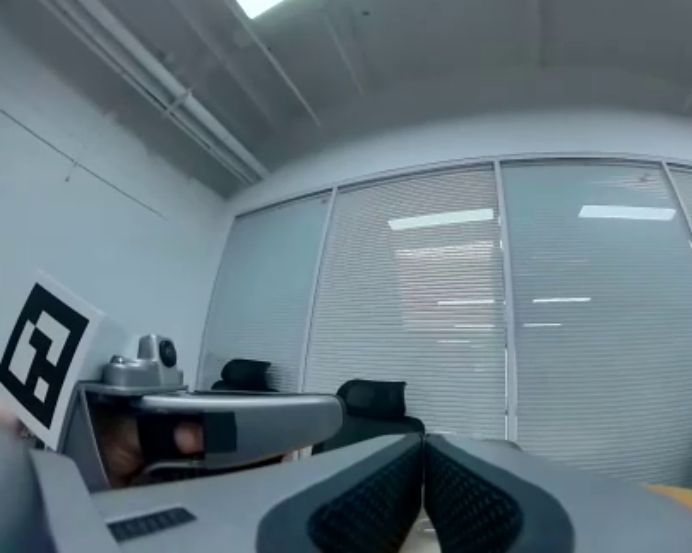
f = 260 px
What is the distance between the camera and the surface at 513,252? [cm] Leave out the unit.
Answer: 108.2
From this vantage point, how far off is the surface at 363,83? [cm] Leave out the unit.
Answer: 219.2
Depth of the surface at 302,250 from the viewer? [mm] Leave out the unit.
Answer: 1787
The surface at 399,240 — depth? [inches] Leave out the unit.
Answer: 56.5
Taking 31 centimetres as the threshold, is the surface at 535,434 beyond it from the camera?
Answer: yes
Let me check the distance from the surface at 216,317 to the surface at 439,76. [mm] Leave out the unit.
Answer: 2696
